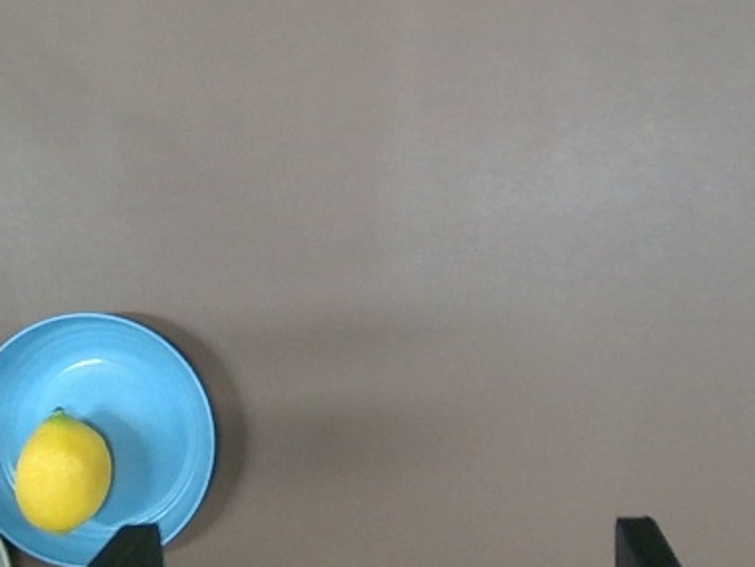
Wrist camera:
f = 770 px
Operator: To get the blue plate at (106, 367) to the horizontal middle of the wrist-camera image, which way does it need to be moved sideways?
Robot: right
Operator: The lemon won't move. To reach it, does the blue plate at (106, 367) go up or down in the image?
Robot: down
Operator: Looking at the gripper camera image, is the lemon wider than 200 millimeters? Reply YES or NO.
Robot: NO
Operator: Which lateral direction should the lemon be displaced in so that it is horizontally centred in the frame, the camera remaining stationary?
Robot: right
